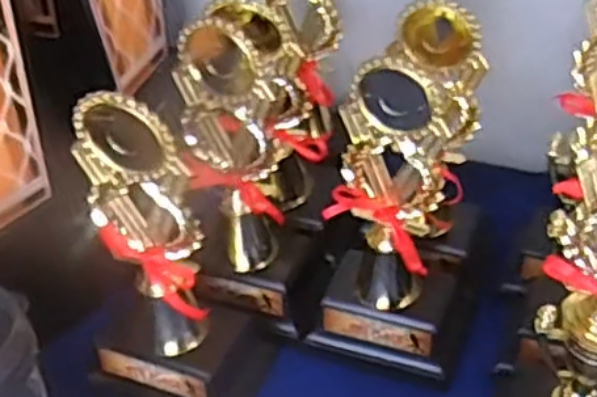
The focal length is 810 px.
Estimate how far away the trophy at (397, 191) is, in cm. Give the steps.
Endpoints: (450, 41), (413, 375)
Real span ≈ 24.4 cm
Apparent span = √((450 − 413)² + (375 − 41)²) = 336 px
Depth = focal length × real span / apparent span = 810 × 24.4 / 336 = 58.8 cm
